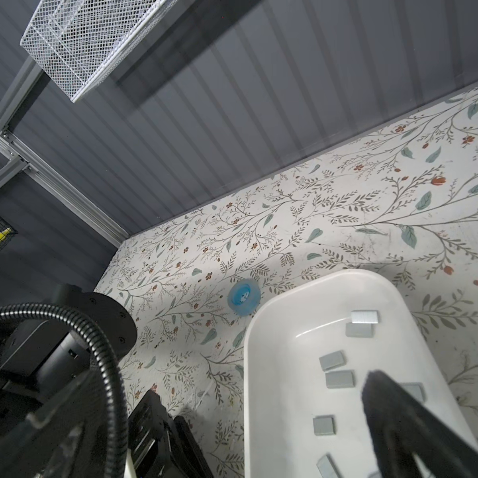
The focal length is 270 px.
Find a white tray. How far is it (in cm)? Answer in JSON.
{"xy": [299, 322], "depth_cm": 32.3}
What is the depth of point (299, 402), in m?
0.28
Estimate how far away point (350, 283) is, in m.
0.28
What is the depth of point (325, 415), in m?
0.27
